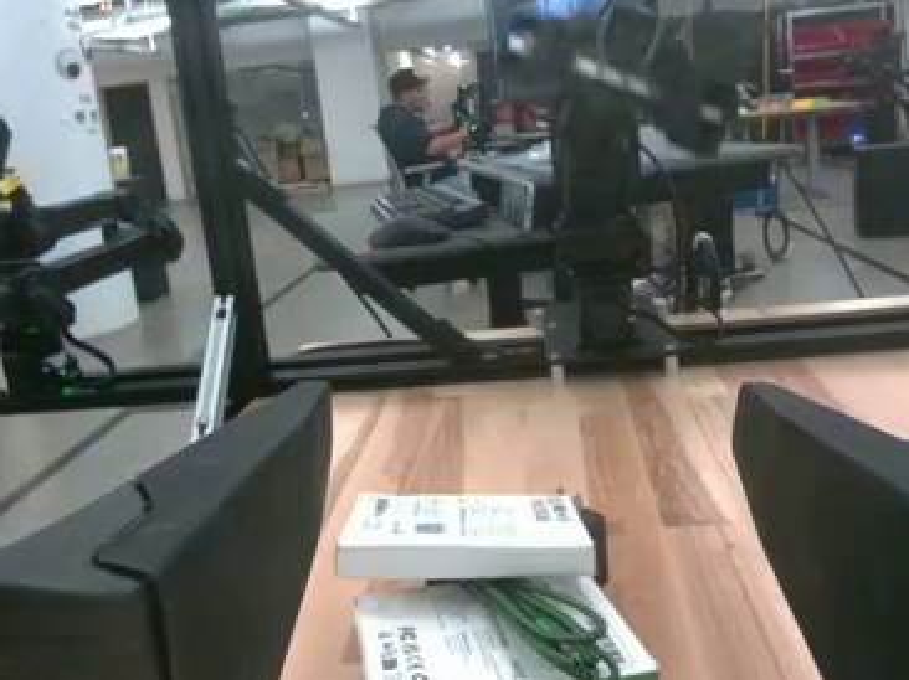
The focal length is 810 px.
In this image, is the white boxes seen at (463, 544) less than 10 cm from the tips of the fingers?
no
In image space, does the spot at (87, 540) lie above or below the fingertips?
below
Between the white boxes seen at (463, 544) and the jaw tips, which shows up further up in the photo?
the jaw tips
